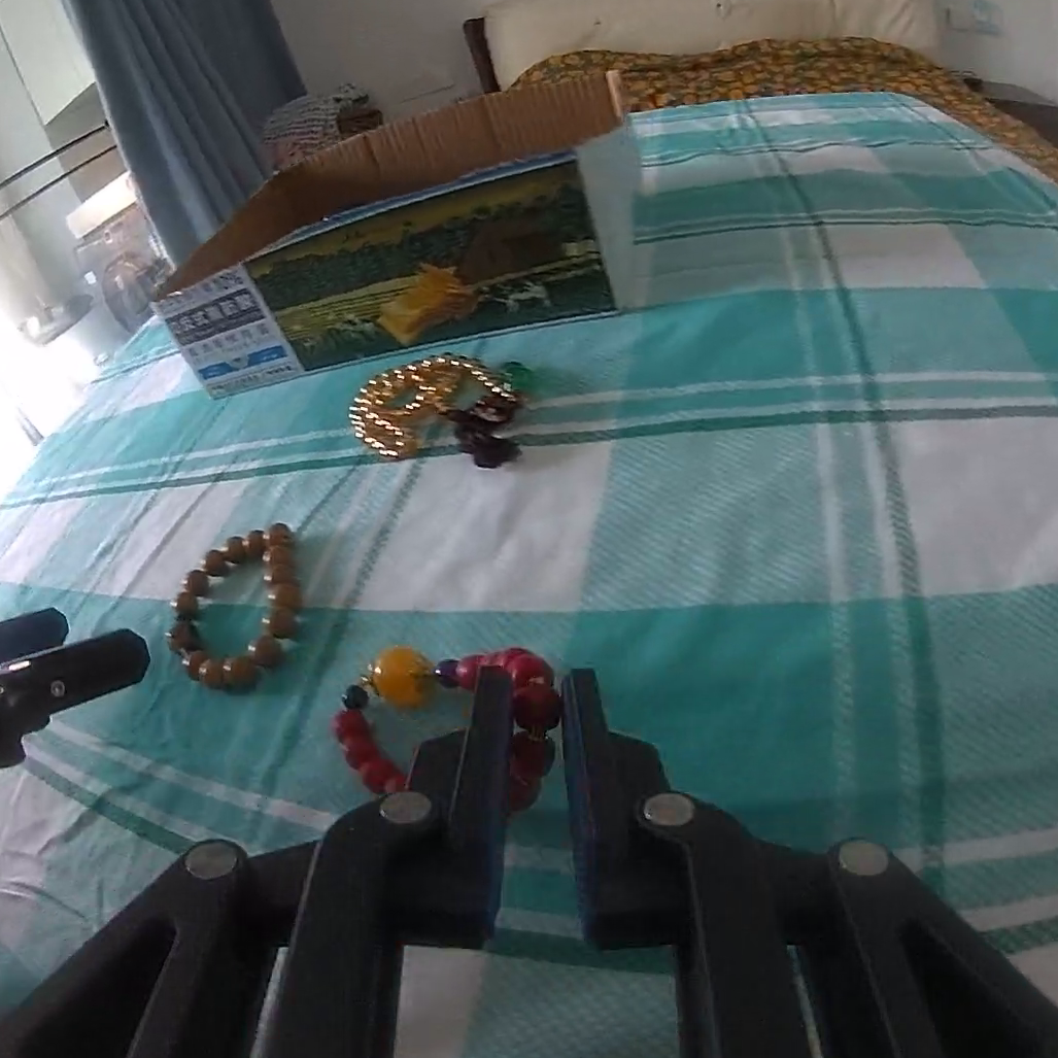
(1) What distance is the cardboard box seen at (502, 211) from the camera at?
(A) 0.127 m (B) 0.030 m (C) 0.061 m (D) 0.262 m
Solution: D
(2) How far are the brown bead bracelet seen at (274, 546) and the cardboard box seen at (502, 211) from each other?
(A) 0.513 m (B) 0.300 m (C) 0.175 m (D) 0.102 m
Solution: C
